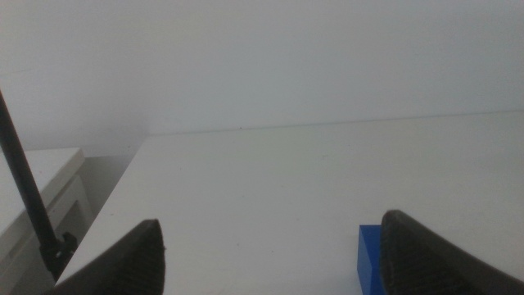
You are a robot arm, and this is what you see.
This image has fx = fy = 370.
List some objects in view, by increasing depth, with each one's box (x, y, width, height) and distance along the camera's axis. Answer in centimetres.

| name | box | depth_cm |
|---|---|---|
| blue box | [357, 225, 28, 70] | 29.8 |
| black metal pole | [0, 91, 77, 188] | 44.7 |
| white cabinet | [0, 148, 93, 147] | 57.0 |

